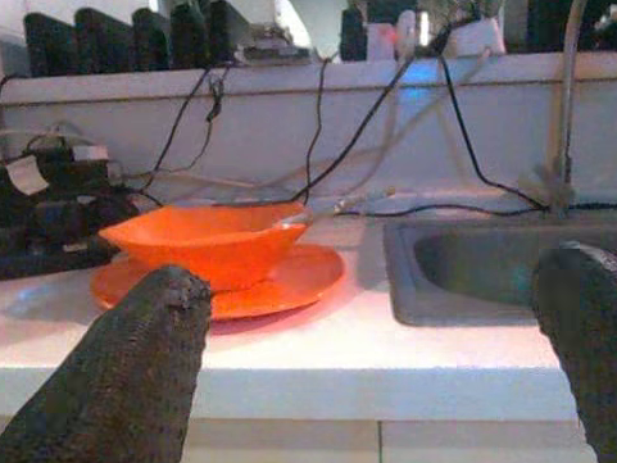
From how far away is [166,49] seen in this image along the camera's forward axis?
883mm

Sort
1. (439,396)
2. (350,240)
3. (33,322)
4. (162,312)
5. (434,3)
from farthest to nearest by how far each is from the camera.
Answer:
(434,3) → (350,240) → (33,322) → (439,396) → (162,312)

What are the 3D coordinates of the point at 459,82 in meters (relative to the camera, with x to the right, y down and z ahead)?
(0.222, -0.217, 0.754)

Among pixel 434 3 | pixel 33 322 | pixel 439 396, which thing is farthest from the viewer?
pixel 434 3

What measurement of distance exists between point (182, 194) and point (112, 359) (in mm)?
801

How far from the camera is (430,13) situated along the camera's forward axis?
84.7 cm

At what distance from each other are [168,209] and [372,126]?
368 millimetres

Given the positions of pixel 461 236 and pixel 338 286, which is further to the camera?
pixel 461 236

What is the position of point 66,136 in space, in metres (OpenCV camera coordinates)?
(-0.384, -0.149, 0.845)

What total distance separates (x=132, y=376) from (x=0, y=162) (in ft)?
2.532

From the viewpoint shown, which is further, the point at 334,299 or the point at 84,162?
the point at 84,162

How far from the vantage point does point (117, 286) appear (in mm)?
453

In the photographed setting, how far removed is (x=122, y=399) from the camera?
6.8 centimetres

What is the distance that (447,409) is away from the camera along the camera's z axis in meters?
0.302

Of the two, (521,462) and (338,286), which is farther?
(338,286)

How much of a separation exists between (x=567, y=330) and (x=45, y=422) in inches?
3.09

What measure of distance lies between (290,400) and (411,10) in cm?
65.3

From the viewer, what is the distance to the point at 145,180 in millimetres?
845

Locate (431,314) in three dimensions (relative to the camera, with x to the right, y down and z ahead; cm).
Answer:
(9.3, 6.4, 38.4)

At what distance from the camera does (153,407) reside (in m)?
0.075

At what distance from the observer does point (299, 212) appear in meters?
0.534

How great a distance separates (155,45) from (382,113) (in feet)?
1.282

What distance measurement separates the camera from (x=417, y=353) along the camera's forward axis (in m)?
0.326
